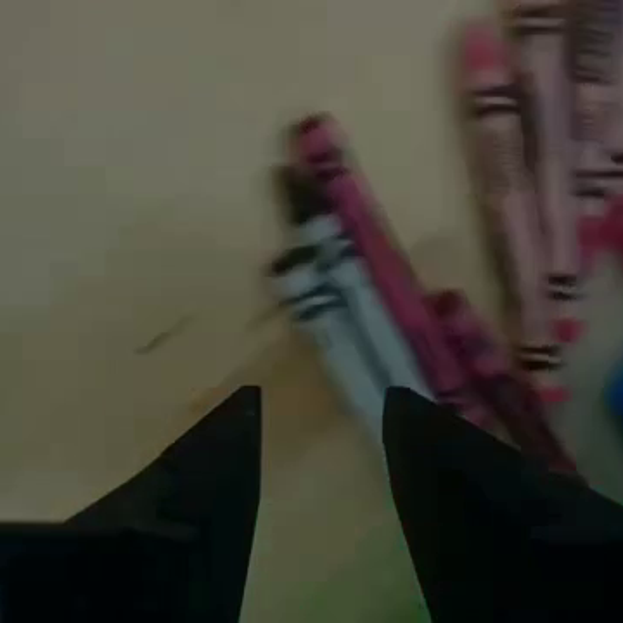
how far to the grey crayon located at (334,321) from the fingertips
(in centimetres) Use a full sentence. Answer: From the end effector fingertips to the grey crayon located at (334,321) it is 2.3 centimetres.
